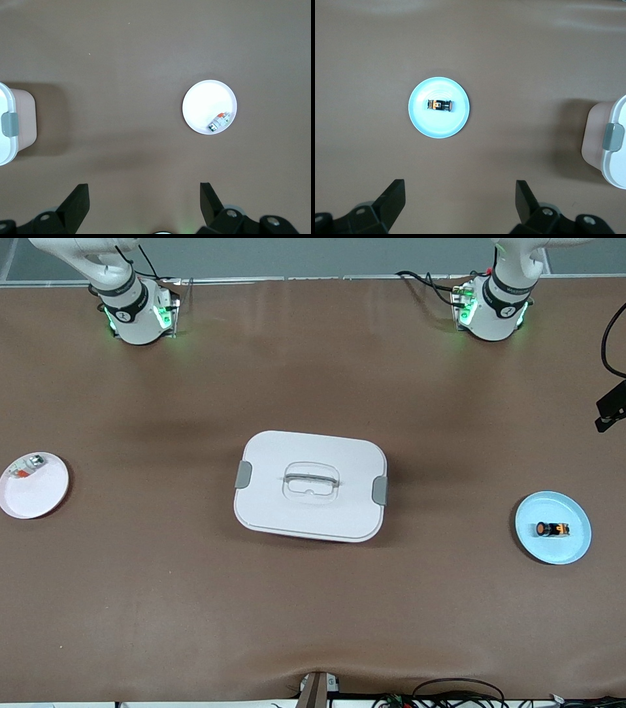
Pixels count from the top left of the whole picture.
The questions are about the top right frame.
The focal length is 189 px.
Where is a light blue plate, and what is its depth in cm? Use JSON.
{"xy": [424, 124], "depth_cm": 58.6}
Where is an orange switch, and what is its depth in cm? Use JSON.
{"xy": [440, 105], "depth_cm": 55.3}
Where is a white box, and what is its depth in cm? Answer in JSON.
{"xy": [612, 161], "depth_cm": 43.9}
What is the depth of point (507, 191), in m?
0.60
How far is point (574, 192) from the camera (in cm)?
59.9
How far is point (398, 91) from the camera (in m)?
0.59
